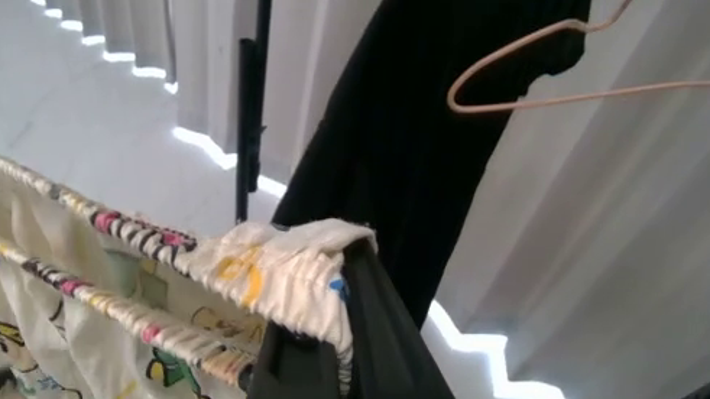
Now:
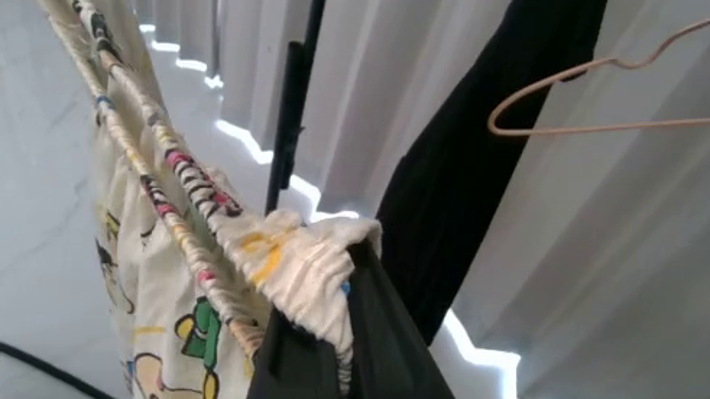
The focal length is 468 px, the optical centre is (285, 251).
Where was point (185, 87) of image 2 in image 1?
[143, 97]
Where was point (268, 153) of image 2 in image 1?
[231, 157]
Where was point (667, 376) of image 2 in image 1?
[653, 342]
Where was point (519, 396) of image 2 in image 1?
[510, 379]
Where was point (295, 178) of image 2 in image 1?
[263, 179]
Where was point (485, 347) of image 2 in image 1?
[471, 332]
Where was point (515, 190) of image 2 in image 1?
[486, 171]
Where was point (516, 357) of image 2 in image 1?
[503, 339]
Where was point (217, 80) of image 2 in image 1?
[176, 85]
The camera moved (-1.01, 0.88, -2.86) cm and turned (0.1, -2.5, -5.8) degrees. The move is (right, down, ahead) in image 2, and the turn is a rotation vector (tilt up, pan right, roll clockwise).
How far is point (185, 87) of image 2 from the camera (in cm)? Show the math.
In image 1: (143, 97)
Lens distortion: small
With the camera's turn undone = (143, 97) rotated by (-0.1, 2.5, 5.8) degrees = (181, 87)
Disparity in x = 181 - 185 = -4 px, too small to triangulate
Depth by eye: about 188.1 cm
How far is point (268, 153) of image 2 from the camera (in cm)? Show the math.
In image 1: (231, 157)
Lens distortion: small
With the camera's turn undone = (231, 157) rotated by (-0.1, 2.5, 5.8) degrees = (261, 154)
Disparity in x = 261 - 268 = -7 px, too small to triangulate
Depth by eye: about 164.3 cm
